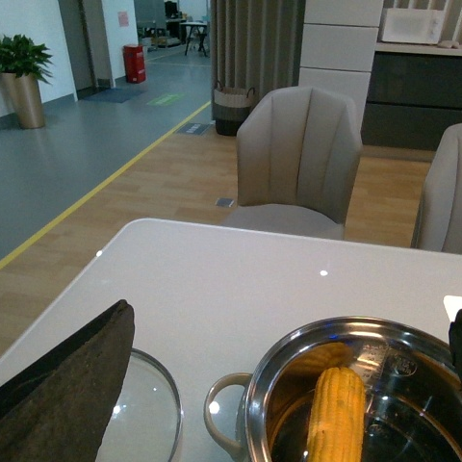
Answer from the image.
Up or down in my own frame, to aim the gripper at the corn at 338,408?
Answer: Down
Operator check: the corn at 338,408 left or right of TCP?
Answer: Right
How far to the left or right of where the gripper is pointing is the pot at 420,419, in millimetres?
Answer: 157 mm right
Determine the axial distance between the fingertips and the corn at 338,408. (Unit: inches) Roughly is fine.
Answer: 6 in
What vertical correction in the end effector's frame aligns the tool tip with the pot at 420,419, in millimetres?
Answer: 282 mm down
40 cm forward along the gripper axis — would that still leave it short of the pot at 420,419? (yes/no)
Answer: No
